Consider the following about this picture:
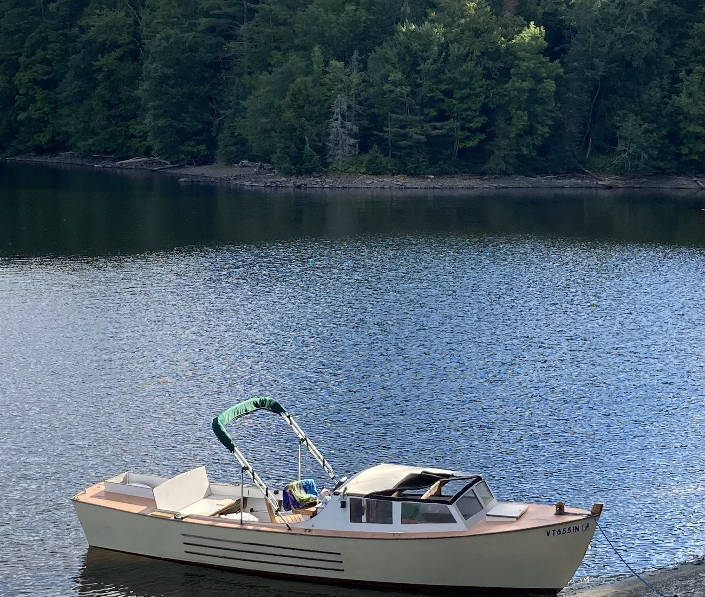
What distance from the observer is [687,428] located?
29.0 m

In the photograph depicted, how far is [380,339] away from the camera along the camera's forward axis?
129 feet

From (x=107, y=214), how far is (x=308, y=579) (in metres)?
60.0

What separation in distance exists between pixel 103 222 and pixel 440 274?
2863 centimetres

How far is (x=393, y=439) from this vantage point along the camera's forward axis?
28030 millimetres

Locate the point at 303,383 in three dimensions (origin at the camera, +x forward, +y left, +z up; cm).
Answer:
(3333, 140, -247)

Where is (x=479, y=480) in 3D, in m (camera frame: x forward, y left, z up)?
(20.11, -2.21, -3.17)

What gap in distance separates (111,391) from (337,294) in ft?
52.6

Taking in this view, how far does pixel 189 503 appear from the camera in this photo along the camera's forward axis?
22.1 meters

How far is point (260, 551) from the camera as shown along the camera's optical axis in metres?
20.5

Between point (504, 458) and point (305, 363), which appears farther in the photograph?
point (305, 363)

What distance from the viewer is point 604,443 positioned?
90.7ft

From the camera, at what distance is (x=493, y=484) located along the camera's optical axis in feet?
81.1

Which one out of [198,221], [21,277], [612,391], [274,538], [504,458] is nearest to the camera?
[274,538]

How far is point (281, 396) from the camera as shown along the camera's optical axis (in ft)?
104

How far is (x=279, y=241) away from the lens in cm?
6417

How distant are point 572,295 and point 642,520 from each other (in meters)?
25.0

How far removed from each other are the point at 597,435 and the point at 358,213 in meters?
50.7

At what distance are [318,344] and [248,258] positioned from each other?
20.5m

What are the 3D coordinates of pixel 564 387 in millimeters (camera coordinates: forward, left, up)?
(32821, -5997, -2511)

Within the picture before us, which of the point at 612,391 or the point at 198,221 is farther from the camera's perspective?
the point at 198,221

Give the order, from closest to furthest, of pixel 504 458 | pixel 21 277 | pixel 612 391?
pixel 504 458 < pixel 612 391 < pixel 21 277

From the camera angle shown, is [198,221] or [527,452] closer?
[527,452]
